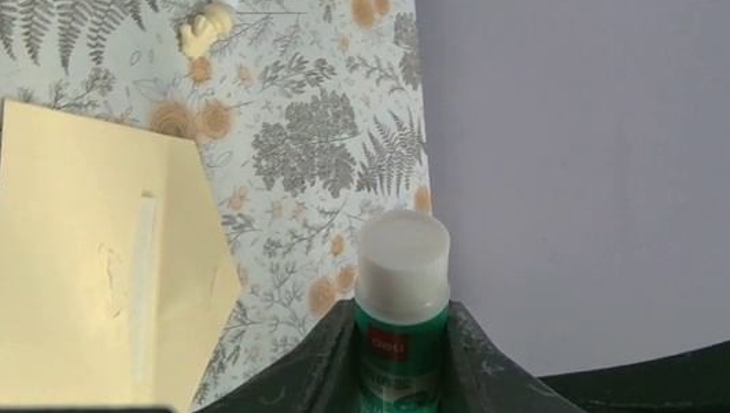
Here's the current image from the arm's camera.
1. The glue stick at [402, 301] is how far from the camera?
4.3in.
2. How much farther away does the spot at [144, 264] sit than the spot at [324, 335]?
12.2in.
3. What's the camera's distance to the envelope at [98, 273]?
15.6in.
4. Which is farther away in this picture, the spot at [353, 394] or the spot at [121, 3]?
The spot at [121, 3].
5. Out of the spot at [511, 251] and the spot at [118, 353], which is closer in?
The spot at [118, 353].
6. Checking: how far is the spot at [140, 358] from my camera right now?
16.6in.
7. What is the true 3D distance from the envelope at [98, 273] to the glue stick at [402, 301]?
13.4in.
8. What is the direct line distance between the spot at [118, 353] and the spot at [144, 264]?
2.5in.
